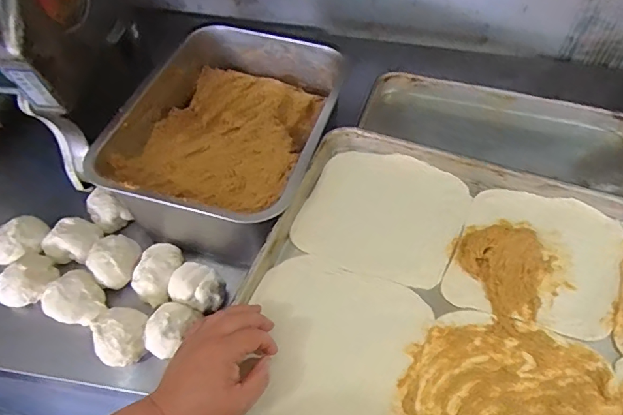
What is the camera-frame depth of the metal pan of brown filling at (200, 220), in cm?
66.4
